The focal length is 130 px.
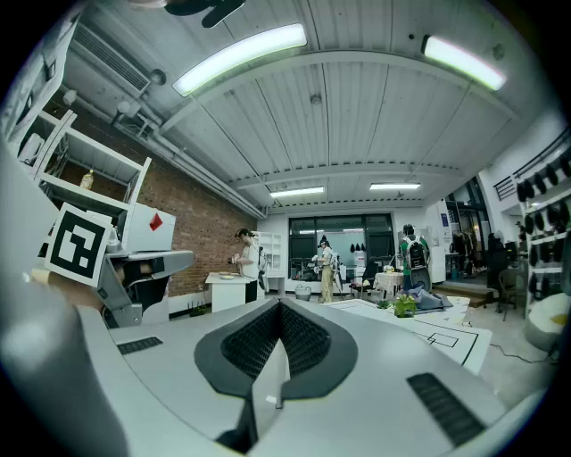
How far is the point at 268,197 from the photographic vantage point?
3882mm

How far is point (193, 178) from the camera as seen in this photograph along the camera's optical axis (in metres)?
2.255

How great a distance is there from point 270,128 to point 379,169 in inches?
82.37

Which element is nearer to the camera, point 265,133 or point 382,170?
point 265,133

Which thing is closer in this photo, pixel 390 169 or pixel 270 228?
pixel 390 169

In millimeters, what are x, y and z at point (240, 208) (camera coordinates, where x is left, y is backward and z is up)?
(1193, -3761, 673)

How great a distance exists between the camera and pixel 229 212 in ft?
10.938

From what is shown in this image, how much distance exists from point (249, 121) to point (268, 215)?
3294 millimetres

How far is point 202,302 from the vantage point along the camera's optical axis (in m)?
2.254

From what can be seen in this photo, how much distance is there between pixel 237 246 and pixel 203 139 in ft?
8.600

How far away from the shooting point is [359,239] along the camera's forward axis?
12.961ft

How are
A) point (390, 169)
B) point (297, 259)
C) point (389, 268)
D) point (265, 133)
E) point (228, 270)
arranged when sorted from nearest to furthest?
point (265, 133) < point (390, 169) < point (389, 268) < point (228, 270) < point (297, 259)

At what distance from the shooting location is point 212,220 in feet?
9.064

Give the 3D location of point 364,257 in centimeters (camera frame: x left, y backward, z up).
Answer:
(-236.3, -348.1, -73.7)

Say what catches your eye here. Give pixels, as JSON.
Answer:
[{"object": "plant", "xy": [403, 306]}, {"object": "table", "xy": [446, 338]}]

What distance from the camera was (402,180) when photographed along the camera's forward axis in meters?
2.453

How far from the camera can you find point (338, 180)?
287.7 centimetres

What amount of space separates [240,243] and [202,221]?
4.476 feet
